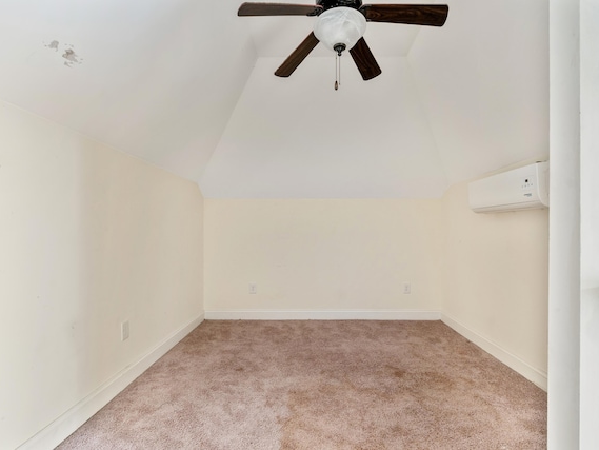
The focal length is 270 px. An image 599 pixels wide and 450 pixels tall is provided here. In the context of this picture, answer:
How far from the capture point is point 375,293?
9.87 ft

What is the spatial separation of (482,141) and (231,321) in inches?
113

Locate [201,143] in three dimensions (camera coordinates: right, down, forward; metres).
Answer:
(-0.85, -0.71, 2.37)

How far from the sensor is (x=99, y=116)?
55.3 inches

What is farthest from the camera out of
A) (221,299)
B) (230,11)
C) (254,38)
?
(221,299)

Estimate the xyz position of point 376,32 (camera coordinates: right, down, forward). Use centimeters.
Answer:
(54, -134, 185)

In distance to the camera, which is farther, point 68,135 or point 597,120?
point 68,135

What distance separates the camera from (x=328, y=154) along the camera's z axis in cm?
265

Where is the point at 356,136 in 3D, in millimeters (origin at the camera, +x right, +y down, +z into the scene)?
(536, -829, 2500)

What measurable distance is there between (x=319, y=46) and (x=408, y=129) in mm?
1070

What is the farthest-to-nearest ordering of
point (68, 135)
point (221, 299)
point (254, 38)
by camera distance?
point (221, 299)
point (254, 38)
point (68, 135)

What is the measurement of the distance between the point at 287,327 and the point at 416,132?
228cm

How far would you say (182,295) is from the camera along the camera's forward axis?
256cm

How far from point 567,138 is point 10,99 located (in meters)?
1.78

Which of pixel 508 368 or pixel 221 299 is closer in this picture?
pixel 508 368

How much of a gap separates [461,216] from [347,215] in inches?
44.4

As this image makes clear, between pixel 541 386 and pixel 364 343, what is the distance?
1.19 metres

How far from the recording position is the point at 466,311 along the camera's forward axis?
2.46m

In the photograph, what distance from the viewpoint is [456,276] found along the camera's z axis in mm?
2652

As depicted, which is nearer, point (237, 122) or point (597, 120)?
point (597, 120)

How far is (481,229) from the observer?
2.26 meters

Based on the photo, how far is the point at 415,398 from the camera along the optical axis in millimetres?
1562

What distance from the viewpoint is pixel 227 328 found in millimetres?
2765
